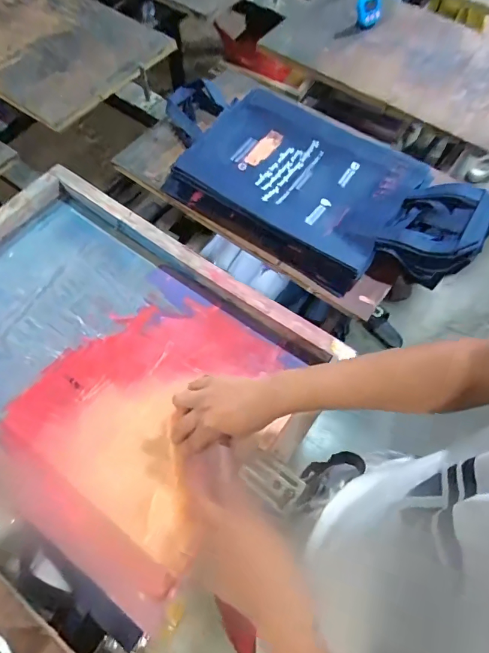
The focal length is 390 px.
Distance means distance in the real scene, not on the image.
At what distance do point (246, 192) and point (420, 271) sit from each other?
1.205 feet

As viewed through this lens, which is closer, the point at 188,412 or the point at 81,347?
the point at 188,412

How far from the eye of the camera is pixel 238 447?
50.9 cm

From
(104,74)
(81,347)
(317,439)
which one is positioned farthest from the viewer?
(104,74)

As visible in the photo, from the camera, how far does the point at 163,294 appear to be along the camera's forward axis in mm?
674

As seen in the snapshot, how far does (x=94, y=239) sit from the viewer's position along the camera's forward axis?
0.724 metres

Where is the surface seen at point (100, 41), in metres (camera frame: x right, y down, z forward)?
(-0.356, -0.701, 0.998)

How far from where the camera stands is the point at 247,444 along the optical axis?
51.4 cm

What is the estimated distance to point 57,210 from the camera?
75.1 cm

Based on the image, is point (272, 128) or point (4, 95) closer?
point (272, 128)

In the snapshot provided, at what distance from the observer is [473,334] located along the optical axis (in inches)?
69.52

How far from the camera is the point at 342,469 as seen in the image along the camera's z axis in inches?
19.44

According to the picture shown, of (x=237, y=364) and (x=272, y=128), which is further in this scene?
(x=272, y=128)

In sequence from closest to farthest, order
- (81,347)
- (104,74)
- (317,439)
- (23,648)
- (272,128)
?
1. (23,648)
2. (81,347)
3. (272,128)
4. (317,439)
5. (104,74)

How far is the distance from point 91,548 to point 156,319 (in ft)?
1.139

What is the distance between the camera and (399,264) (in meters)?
0.675

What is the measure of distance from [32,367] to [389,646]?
1.909 feet

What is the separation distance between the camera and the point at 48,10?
108.0cm

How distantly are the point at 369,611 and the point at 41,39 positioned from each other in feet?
4.478

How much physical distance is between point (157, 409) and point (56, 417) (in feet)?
0.501

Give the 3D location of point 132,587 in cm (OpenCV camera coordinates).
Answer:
(-14.0, 32.5, 46.2)

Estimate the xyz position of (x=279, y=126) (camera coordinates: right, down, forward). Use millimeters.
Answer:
(67, -386, 788)

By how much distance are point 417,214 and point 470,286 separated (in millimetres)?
1379
